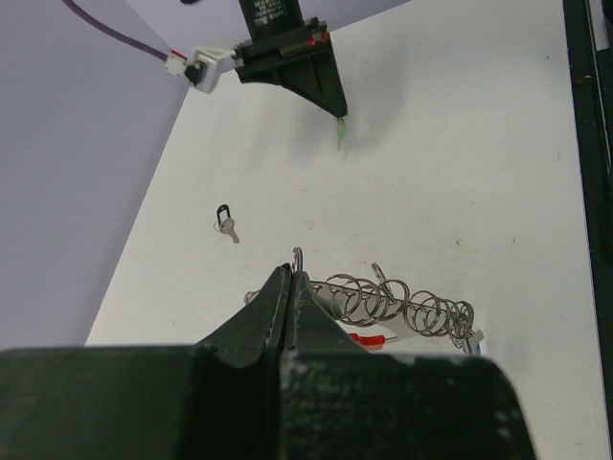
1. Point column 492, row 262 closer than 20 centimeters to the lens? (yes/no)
no
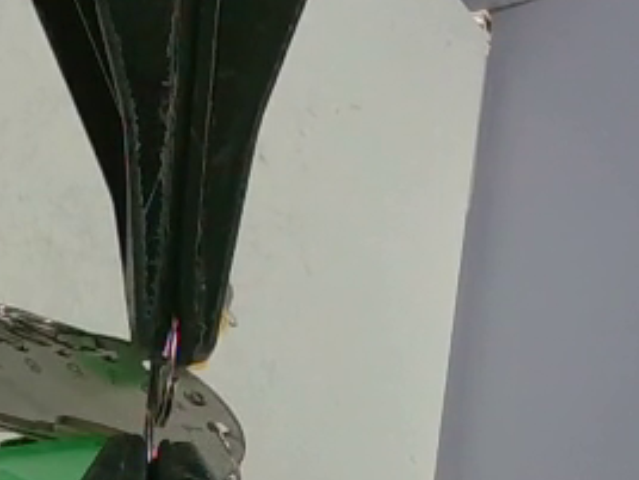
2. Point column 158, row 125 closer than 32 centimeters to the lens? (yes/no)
yes
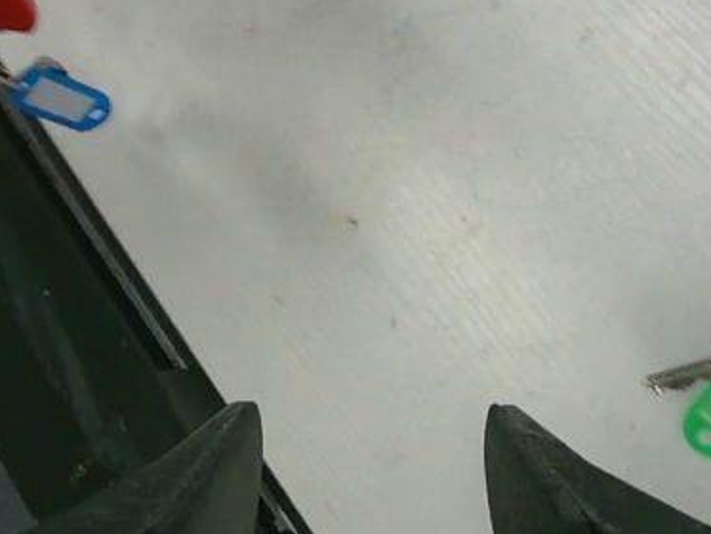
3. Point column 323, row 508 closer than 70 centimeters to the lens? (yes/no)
yes
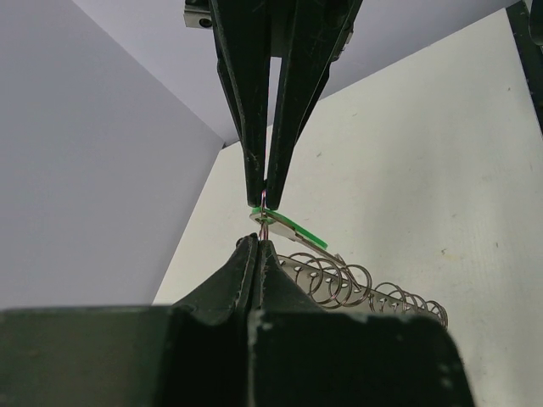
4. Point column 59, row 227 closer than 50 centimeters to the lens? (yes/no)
no
